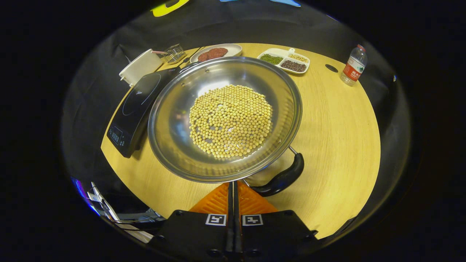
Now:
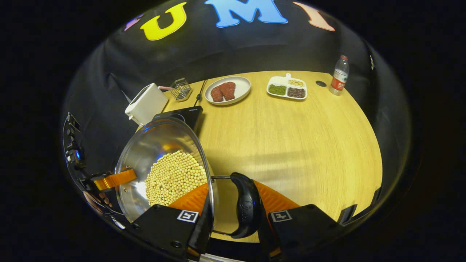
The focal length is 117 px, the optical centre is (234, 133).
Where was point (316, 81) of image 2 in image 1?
[325, 64]
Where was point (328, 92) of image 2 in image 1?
[337, 79]
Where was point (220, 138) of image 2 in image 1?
hidden
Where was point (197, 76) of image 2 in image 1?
[195, 44]
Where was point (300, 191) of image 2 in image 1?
hidden
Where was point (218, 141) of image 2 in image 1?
hidden
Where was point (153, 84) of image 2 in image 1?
[149, 50]
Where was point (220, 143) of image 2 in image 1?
hidden
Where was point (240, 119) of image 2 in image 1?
hidden
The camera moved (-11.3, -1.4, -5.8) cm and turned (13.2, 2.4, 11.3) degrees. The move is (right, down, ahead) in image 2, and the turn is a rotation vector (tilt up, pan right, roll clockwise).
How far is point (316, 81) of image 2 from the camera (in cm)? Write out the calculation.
In image 1: (325, 64)
Lens distortion: too large to triangulate
Depth: about 40.7 cm
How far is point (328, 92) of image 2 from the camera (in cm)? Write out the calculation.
In image 1: (337, 79)
Lens distortion: too large to triangulate
Depth: about 34.9 cm
